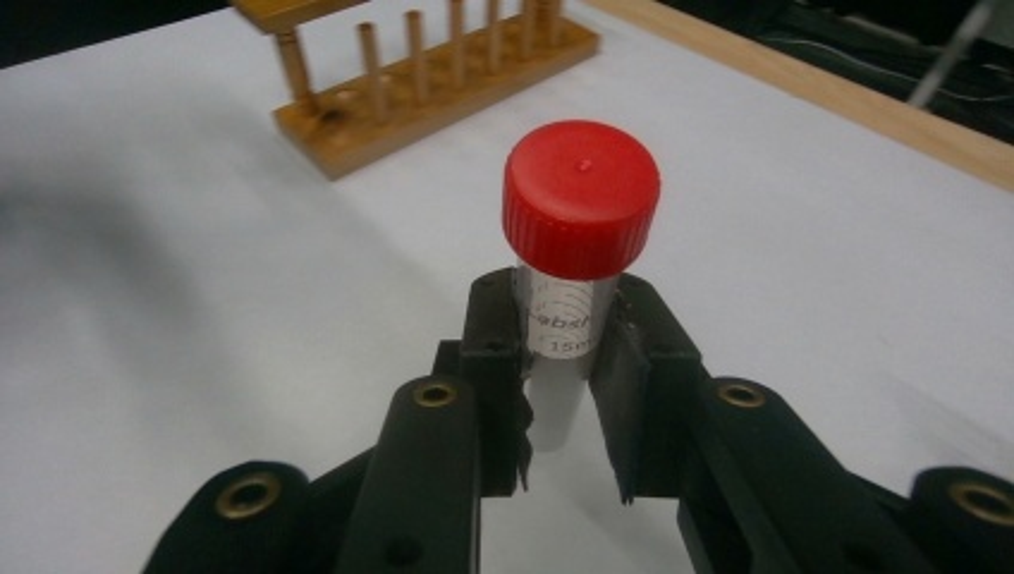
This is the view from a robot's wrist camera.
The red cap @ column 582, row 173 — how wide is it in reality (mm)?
18 mm.
